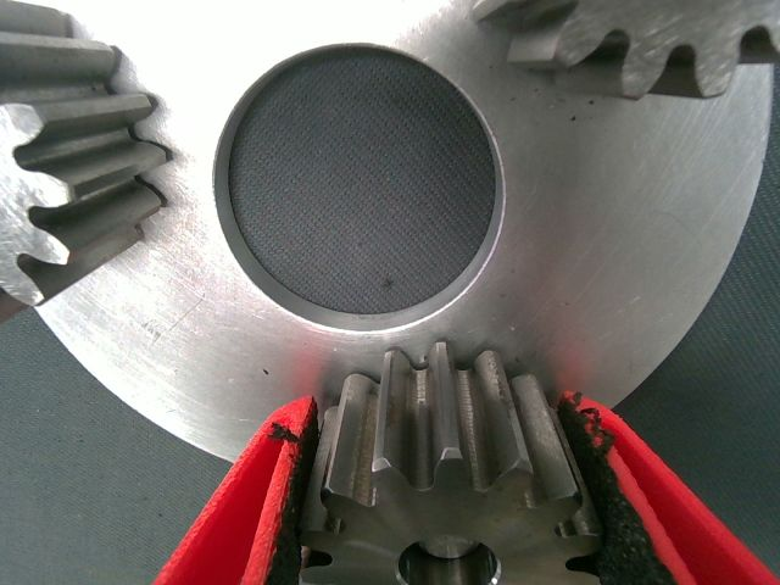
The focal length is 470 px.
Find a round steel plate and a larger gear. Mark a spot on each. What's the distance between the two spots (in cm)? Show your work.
Round steel plate: at (624, 198), depth ≈ 8.2 cm
Larger gear: at (445, 478), depth ≈ 6.8 cm
Difference across the image ≈ 5.5 cm
Depth difference = 8.2 − 6.8 = 1.4 cm
Straight-line distance = √(difference across the image² + depth difference²) = √(5.5² + 1.4²) = 5.7 cm
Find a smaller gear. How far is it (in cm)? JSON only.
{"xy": [624, 48], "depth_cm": 4.9}
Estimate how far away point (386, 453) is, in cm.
6.9
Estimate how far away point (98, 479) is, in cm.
12.4
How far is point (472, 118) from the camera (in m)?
0.083
